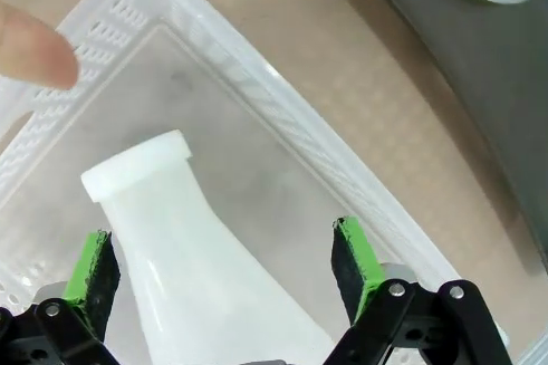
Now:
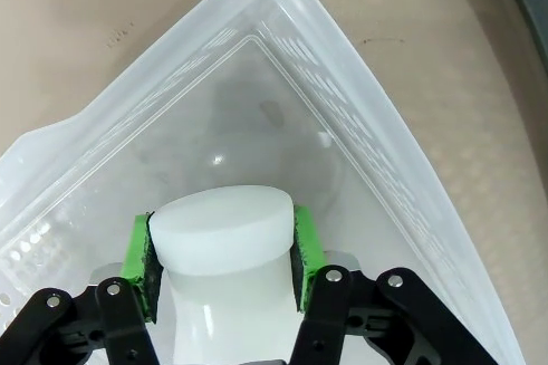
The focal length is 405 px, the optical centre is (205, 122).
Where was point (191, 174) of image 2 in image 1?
[125, 141]
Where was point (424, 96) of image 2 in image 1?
[303, 57]
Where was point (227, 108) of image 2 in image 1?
[146, 84]
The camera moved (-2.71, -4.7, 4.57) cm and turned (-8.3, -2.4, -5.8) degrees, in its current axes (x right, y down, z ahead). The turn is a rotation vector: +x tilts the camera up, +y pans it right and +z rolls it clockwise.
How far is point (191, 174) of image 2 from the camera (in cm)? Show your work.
Same point in image 1: (125, 141)
Lens distortion: small
With the camera's turn undone = (125, 141) rotated by (8.3, 2.4, 5.8) degrees = (144, 75)
Parallax in y = 75 - 174 = -99 px
Pixels from centre = 75 - 122 = -47 px
Depth = (focal length · move down - pixels from centre · move ahead) / parallax = (405 · (-4.7) - (-47) · 4.57) / (-99) = (-1903.5 - (-214.79)) / (-99) = -1688.71 / (-99) = 17.1 cm
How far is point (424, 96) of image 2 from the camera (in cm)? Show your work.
Same point in image 1: (303, 57)
Lens distortion: too large to triangulate
Depth ≈ 15.2 cm
